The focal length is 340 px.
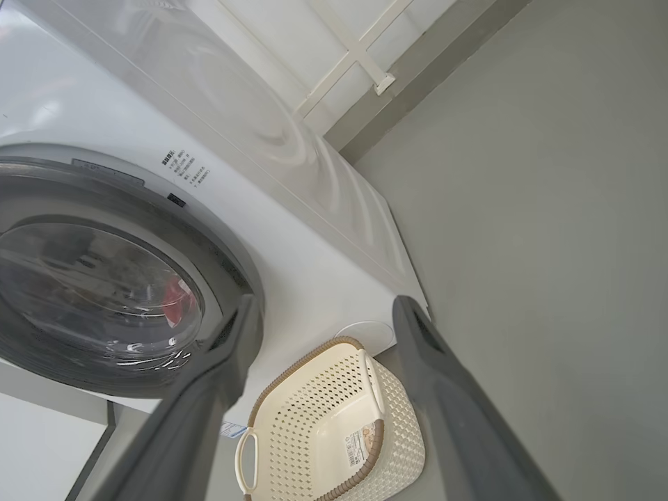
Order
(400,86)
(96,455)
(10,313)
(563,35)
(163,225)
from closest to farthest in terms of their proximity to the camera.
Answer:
1. (163,225)
2. (10,313)
3. (563,35)
4. (400,86)
5. (96,455)

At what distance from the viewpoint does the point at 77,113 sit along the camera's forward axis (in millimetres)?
329

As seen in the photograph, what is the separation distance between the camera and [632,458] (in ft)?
1.158

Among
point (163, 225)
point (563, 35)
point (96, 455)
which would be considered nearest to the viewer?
point (163, 225)

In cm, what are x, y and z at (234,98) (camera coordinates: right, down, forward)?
(-15.5, -23.4, 51.7)

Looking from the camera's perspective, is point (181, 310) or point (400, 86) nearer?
point (181, 310)

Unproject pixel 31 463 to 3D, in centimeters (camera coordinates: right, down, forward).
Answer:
(-133.8, 94.7, 137.6)

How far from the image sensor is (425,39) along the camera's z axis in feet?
3.708

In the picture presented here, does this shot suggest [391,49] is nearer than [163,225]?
No

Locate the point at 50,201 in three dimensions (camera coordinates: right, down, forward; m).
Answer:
(-0.315, -0.054, 0.355)

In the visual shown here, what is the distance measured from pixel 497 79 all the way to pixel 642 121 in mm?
403

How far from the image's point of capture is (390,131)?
113.4 centimetres

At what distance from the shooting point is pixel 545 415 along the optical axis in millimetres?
430

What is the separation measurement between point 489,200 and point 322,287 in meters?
0.389

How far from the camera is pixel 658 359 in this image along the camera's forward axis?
0.381 meters

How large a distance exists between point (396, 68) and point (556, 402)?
1.098 m

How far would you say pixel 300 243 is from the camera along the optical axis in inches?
18.18

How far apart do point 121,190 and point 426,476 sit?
531mm

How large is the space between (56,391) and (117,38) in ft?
5.686

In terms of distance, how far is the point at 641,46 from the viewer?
60.9 cm

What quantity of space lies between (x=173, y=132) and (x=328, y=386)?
505 millimetres

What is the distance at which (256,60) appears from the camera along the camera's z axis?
43.45 inches

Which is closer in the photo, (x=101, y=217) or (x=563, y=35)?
(x=101, y=217)
